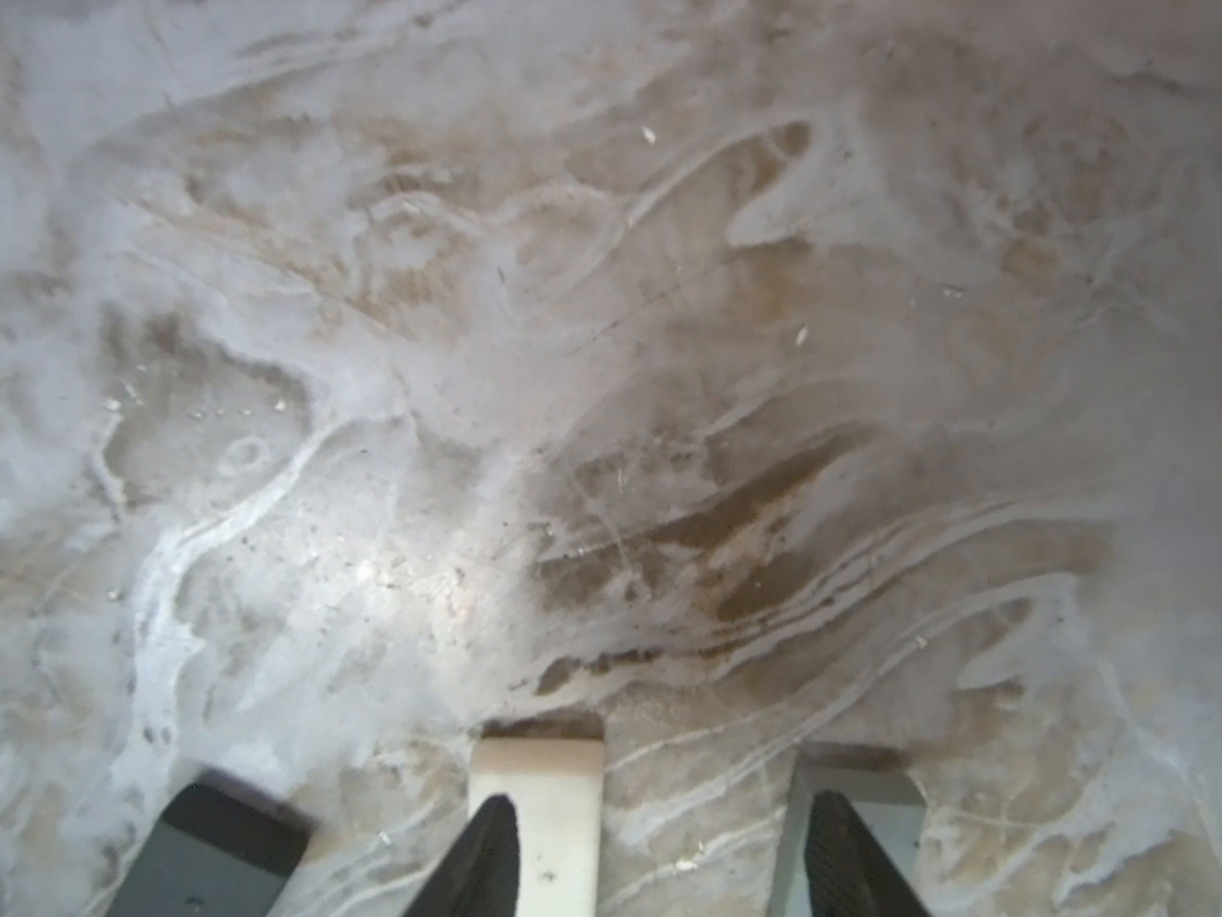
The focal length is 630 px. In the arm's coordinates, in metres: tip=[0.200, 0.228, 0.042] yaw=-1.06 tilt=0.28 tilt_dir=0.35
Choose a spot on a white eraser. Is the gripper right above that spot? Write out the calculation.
White eraser: at (560, 845)
Spot straight below the gripper: (664, 719)
Error right in the image: about -0.019 m
Error up in the image: about -0.020 m
Image right, in the arm's axes = (cos(yaw), sin(yaw)) = (cos(-1.06), sin(-1.06)) = (0.489, -0.872)
Image up, in the arm's axes = (-sin(yaw), cos(yaw)) = (0.872, 0.489)
Move = error right * image right + error up * image up = -0.019 * (0.489, -0.872) + (-0.020) * (0.872, 0.489) = (-0.027, 0.007) m
Goal = tip + move = (0.200, 0.228) + (-0.027, 0.007) = (0.173, 0.235) m
Length of the move = sqrt((-0.027)^2 + 0.007^2) = 0.028 m
Lined up (within 0.02 m)? 0.028 >= 0.02, so no
